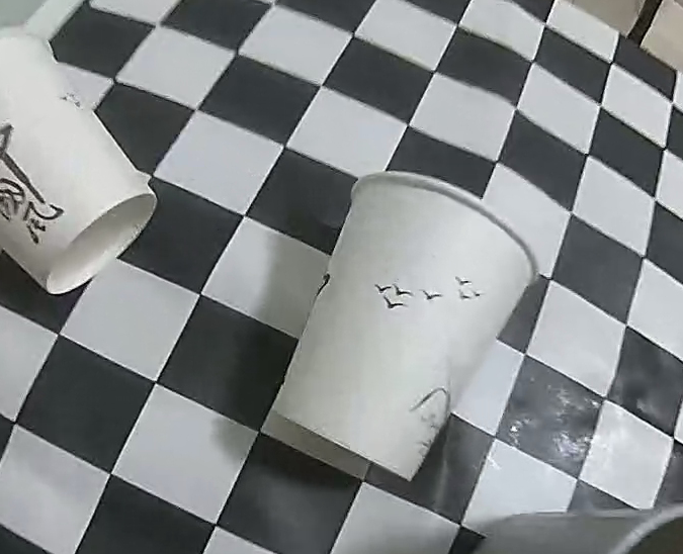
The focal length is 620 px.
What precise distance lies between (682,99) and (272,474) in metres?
0.33

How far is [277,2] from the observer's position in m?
0.31

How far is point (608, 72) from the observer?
33.4 cm

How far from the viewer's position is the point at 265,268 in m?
0.26

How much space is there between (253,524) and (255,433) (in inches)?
1.37

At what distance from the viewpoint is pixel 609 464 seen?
25.2cm

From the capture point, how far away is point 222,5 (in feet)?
0.99

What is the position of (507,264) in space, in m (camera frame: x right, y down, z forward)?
(0.055, -0.005, 0.204)

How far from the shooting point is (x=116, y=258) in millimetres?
246

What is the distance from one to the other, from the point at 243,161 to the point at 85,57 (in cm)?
10.2

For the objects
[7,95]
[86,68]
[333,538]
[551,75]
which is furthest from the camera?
[551,75]

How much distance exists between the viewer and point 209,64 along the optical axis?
287 millimetres

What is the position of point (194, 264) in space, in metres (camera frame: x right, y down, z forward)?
(-0.059, -0.006, 0.251)

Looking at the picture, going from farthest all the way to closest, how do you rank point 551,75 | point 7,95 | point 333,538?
point 551,75, point 333,538, point 7,95

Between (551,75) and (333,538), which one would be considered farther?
(551,75)

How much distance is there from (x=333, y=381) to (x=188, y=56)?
0.18 meters

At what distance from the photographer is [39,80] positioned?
206 mm

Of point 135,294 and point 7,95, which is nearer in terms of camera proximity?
point 7,95

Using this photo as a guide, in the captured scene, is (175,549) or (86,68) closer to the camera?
(175,549)

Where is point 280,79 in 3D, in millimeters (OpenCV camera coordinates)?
(-28, -96, 289)

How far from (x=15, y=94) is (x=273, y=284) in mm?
127

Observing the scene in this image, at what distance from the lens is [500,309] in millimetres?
207

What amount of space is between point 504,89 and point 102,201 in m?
0.21
